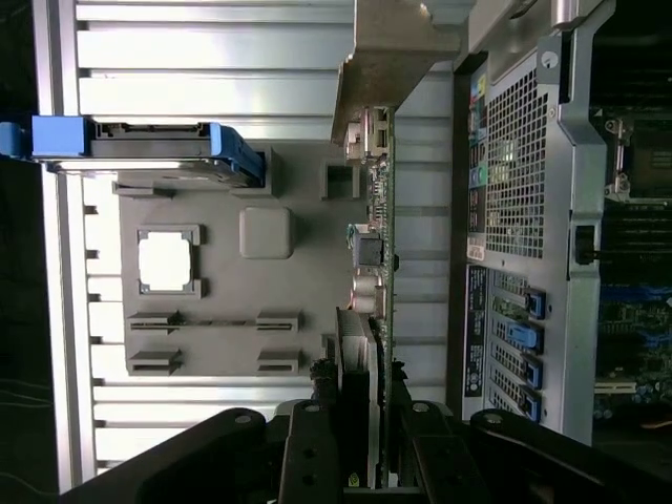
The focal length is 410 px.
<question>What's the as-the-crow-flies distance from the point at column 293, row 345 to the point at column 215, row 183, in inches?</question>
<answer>Approx. 6.2 inches</answer>
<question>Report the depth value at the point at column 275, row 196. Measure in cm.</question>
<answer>Approx. 34.9 centimetres</answer>
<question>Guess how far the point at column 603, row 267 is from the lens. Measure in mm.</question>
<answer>Approx. 358 millimetres</answer>
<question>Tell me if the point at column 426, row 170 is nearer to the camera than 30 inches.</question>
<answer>Yes</answer>
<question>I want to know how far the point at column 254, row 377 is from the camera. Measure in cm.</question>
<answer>Approx. 38.3 centimetres</answer>
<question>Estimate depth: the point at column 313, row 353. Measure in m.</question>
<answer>Approx. 0.376 metres</answer>
